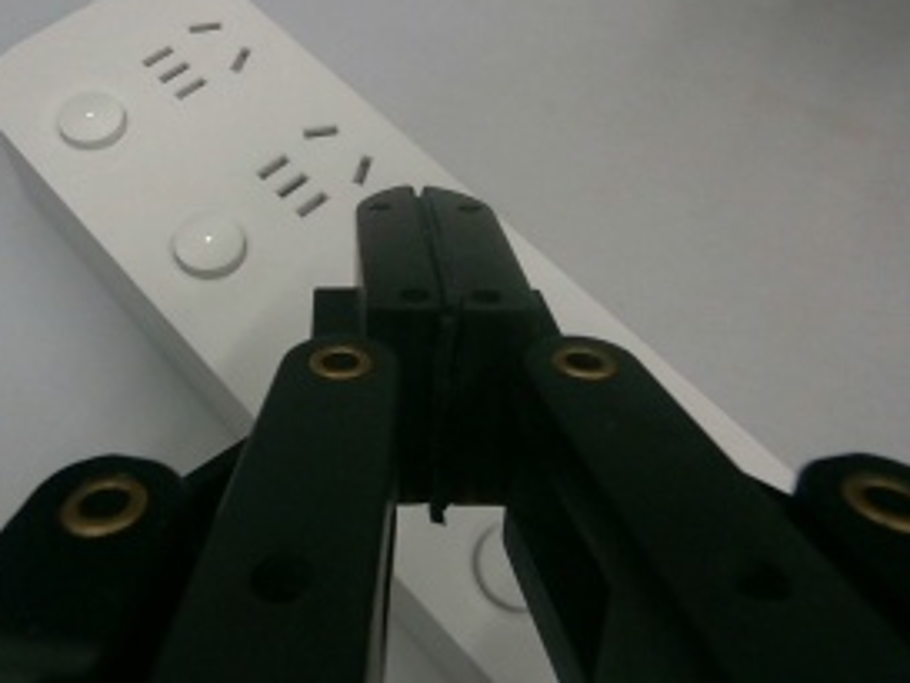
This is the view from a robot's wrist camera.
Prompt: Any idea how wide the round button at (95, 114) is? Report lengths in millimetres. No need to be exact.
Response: 15 millimetres.

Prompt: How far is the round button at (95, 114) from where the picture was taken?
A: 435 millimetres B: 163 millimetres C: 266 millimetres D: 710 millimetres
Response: B

